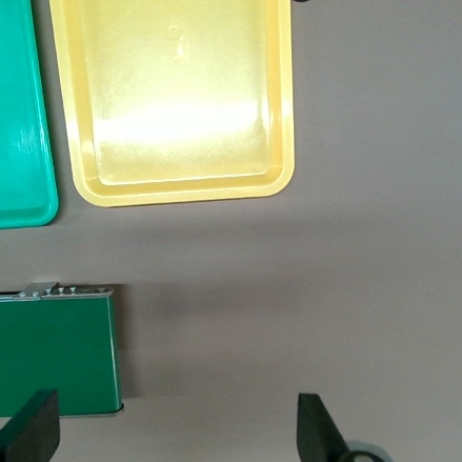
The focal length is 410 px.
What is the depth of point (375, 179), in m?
0.519
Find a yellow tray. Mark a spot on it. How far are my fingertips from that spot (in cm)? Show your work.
Where the fingertips would meet: pixel (182, 402), depth ≈ 16.4 cm
Yellow tray: pixel (177, 86), depth ≈ 49.0 cm
Forward = object depth - fingertip depth = 49.0 - 16.4 = 32.6 cm
Right of the fingertips ≈ -2.7 cm
Down from the fingertips ≈ -26.2 cm
Straight-line distance = sqrt(forward^2 + right^2 + down^2) = sqrt(32.6^2 + (-2.7)^2 + (-26.2)^2) = 41.9 cm
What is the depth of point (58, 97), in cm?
48.9
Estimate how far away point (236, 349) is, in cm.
56.6
